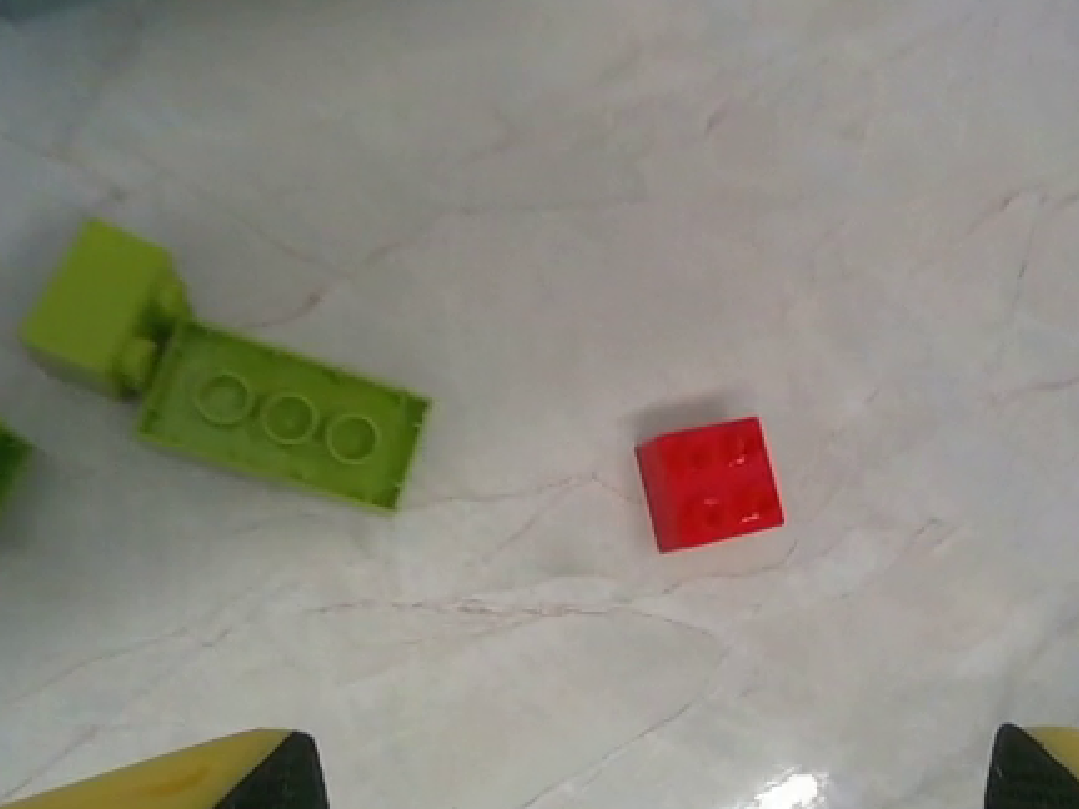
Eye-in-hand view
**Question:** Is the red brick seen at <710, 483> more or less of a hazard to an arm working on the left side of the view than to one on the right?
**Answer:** Less.

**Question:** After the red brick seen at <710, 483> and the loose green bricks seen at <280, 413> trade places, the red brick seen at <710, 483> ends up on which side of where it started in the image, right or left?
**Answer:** Left.

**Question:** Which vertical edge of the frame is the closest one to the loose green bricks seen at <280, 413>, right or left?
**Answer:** Left.

